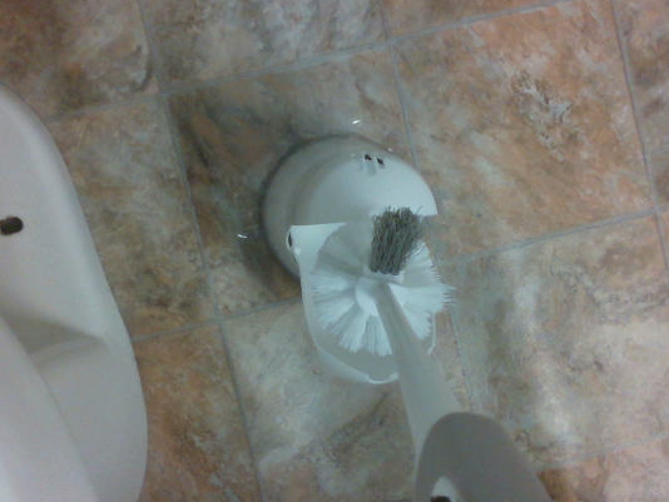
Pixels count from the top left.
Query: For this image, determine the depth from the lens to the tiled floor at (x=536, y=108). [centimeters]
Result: 67.0 cm
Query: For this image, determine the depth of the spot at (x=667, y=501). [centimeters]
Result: 69.9 cm
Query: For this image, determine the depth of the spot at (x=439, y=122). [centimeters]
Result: 65.8 cm
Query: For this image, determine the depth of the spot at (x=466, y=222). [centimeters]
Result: 66.8 cm
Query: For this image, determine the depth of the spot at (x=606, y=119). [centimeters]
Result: 67.6 cm
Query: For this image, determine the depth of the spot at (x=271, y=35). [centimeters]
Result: 64.6 cm
